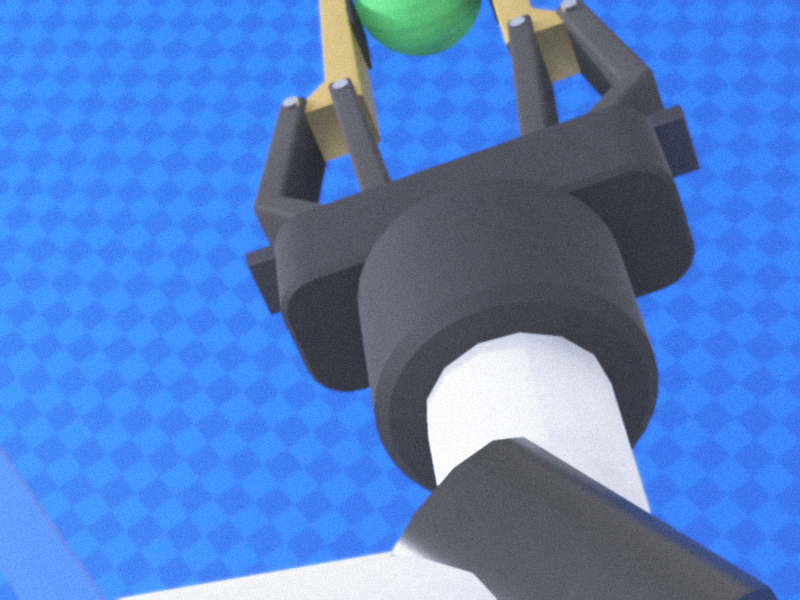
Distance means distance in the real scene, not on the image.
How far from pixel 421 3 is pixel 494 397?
8.06 inches

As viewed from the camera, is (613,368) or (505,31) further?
(505,31)

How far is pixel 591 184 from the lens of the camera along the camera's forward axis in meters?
0.48

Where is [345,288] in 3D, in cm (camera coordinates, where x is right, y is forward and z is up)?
(-1.3, 48.8, 0.3)

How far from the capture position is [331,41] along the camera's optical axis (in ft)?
1.94

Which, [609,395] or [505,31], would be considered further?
[505,31]

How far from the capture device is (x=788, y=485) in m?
1.67

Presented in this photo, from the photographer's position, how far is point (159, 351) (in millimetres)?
1870

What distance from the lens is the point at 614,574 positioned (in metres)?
0.37

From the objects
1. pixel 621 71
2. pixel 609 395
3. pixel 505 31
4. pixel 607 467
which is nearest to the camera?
pixel 607 467

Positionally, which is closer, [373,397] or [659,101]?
[373,397]

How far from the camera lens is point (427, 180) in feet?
1.64

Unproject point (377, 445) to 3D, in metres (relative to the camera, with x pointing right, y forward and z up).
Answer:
(-0.020, 1.766, -0.128)

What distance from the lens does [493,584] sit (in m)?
0.38

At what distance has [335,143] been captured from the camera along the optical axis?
573 mm

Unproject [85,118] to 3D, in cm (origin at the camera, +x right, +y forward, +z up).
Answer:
(-32.2, 205.7, 18.6)

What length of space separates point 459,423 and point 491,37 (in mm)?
1614

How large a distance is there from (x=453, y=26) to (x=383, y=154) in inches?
53.14

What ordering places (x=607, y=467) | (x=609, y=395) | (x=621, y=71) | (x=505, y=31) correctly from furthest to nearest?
(x=505, y=31)
(x=621, y=71)
(x=609, y=395)
(x=607, y=467)

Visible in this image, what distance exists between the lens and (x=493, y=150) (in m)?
0.50

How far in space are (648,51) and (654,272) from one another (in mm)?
1499

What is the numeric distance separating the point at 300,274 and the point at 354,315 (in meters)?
0.02

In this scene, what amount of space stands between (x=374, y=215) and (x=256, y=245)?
1430 mm
